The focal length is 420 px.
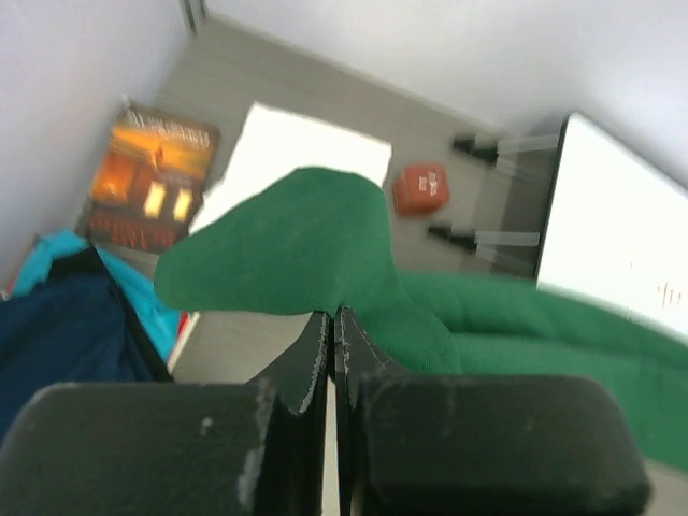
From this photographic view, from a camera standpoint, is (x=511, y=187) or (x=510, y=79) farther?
(x=511, y=187)

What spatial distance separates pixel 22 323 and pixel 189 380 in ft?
0.63

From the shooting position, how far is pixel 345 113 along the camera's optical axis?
627 mm

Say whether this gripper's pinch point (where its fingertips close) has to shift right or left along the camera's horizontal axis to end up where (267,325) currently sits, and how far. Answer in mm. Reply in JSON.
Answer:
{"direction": "left", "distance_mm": 95}

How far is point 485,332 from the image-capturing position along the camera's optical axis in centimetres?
31.9

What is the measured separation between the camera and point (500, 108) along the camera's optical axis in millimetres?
614

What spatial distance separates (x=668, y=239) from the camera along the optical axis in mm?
581

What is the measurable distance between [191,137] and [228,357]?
0.977 ft

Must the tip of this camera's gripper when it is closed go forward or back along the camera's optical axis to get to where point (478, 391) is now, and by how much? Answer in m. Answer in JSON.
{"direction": "back", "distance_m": 0.115}

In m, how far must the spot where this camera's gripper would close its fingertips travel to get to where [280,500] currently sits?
0.11

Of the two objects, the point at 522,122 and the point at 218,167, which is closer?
the point at 218,167

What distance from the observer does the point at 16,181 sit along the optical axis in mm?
435

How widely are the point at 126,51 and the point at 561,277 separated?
1.964ft

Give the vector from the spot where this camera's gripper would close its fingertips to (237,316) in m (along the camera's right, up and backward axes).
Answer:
(-0.133, -0.053, -0.383)

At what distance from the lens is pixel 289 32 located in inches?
24.56

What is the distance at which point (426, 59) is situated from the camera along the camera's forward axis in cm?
58.2

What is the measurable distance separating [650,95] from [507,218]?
223 millimetres

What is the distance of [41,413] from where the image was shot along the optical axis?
0.106 feet

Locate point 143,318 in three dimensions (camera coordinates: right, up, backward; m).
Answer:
(-0.215, -0.062, -0.448)

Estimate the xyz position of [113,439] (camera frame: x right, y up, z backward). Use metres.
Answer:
(-0.017, -0.013, -0.031)

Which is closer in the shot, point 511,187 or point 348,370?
point 348,370

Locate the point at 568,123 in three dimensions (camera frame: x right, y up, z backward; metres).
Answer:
(0.288, 0.177, -0.540)

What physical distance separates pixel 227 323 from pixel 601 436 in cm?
52.8

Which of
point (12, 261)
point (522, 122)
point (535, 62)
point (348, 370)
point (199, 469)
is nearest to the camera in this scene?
point (199, 469)

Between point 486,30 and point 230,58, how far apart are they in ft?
1.19

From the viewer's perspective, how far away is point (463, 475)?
30mm

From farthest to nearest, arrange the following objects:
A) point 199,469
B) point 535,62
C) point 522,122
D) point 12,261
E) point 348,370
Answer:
point 522,122, point 535,62, point 12,261, point 348,370, point 199,469
